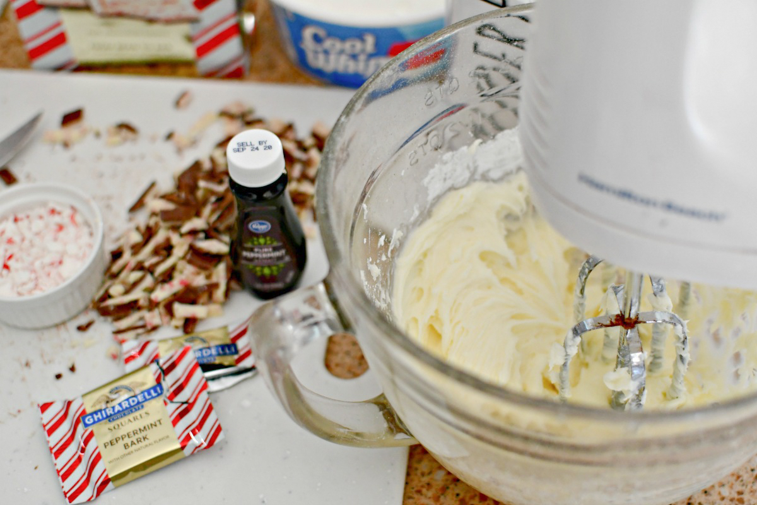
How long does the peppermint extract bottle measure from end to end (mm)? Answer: At its longest, the peppermint extract bottle measures roughly 83 mm.
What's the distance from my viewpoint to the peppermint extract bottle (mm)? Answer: The peppermint extract bottle lies at roughly 545 mm from the camera.
